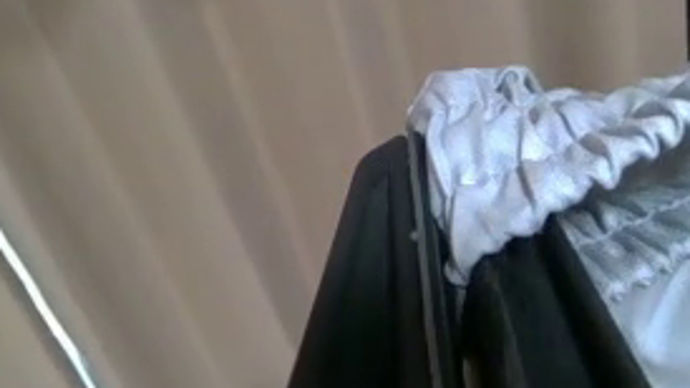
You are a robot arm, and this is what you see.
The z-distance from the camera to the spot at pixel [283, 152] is 0.864 m.
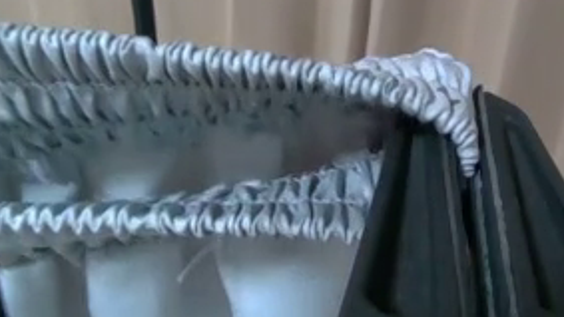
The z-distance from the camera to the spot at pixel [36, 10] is 1.146 m.
